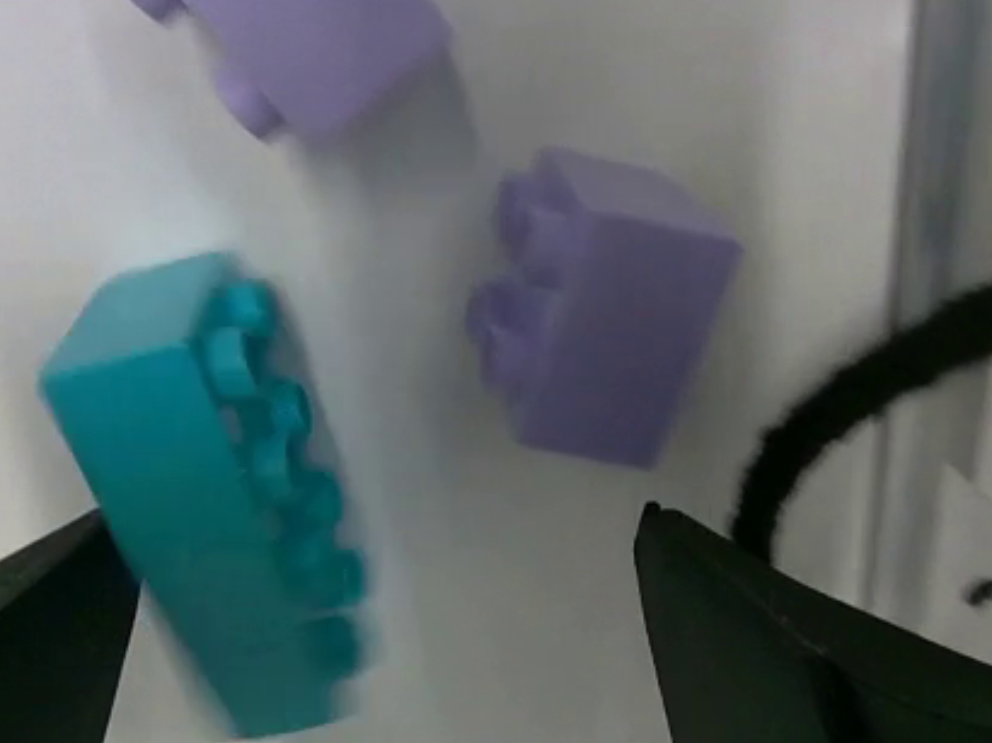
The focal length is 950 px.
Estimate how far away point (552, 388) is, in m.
0.116
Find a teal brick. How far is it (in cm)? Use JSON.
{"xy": [228, 499], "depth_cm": 11.4}
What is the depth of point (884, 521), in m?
0.167
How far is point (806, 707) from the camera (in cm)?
8.5
